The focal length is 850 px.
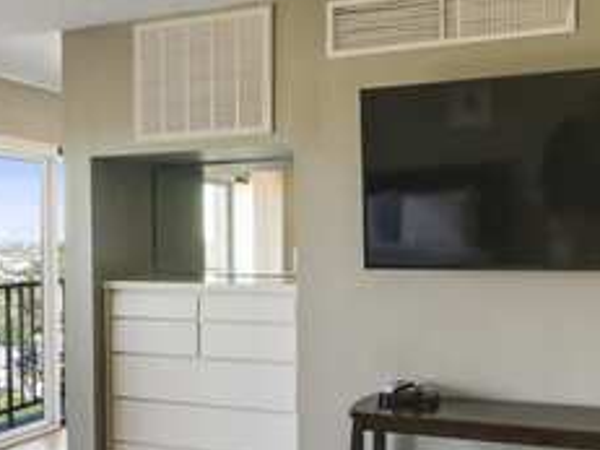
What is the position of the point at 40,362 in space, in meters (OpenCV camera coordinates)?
(-1.85, 0.98, 5.80)

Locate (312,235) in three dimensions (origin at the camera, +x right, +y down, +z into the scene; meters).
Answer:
(0.04, 0.05, 3.75)

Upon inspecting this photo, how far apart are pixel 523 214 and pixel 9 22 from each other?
7.81 feet

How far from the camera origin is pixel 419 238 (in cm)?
343

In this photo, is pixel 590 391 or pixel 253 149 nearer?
pixel 590 391

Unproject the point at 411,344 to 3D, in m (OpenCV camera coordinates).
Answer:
(0.43, 0.49, 3.61)

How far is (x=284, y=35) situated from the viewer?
12.4 feet

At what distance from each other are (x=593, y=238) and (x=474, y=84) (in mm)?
681

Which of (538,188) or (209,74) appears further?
(209,74)

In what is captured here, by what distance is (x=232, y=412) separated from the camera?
12.9 feet

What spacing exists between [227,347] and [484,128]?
1.48 metres

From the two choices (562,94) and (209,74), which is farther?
(209,74)

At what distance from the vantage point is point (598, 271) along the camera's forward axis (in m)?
3.33

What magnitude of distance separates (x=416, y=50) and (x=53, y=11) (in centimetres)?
158

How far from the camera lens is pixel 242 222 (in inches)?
175

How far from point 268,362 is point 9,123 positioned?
8.69 ft

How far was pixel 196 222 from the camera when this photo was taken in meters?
4.64

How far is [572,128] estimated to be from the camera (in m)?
3.23

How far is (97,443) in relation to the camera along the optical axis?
13.4ft

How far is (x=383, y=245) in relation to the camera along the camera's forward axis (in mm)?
3480

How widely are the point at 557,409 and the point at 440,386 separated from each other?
1.45 ft
